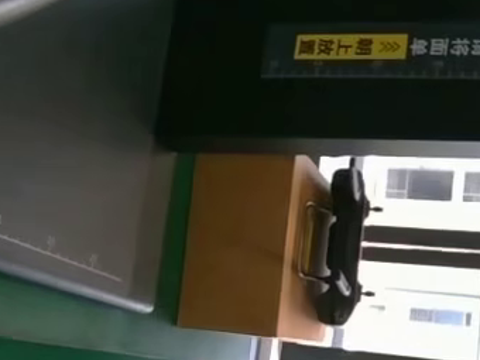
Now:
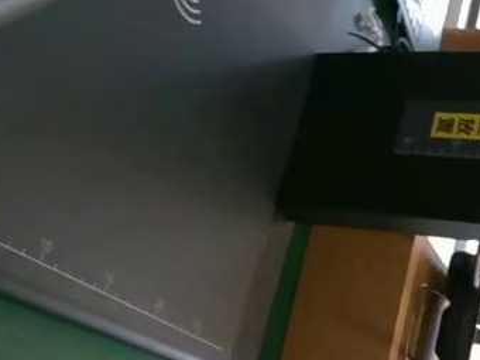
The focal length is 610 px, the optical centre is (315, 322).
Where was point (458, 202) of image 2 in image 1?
[325, 120]
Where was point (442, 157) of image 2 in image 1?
[306, 78]
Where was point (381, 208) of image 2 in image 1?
[256, 131]
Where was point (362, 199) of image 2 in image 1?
[237, 125]
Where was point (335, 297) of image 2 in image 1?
[228, 223]
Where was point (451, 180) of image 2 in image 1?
[316, 99]
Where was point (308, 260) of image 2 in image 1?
[198, 190]
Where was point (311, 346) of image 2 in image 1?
[210, 272]
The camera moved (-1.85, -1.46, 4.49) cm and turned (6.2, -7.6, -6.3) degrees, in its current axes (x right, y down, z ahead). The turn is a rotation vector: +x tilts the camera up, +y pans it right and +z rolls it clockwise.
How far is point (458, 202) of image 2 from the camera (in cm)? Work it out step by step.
Match in image 1: (325, 120)
Lens distortion: small
With the camera's turn undone = (325, 120) rotated by (-6.2, 7.6, 6.3) degrees = (423, 195)
Disparity in x = 423 − 458 = -35 px
Pixels from centre = 423 − 315 = 108 px
Depth = (focal length × move right − pixels from centre × move ahead) ÷ disparity = (610 × (-1.85) − 108 × 4.49) ÷ (-35) = (-1128.5 − 484.92) ÷ (-35) = -1613.42 ÷ (-35) = 46.1 cm
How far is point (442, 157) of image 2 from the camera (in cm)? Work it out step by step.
Match in image 1: (306, 78)
Lens distortion: small
With the camera's turn undone = (306, 78) rotated by (-6.2, 7.6, 6.3) degrees = (409, 155)
Disparity in x = 409 − 442 = -33 px
Pixels from centre = 409 − 315 = 94 px
Depth = (focal length × move right − pixels from centre × move ahead) ÷ disparity = (610 × (-1.85) − 94 × 4.49) ÷ (-33) = (-1128.5 − 422.06) ÷ (-33) = -1550.56 ÷ (-33) = 47.0 cm
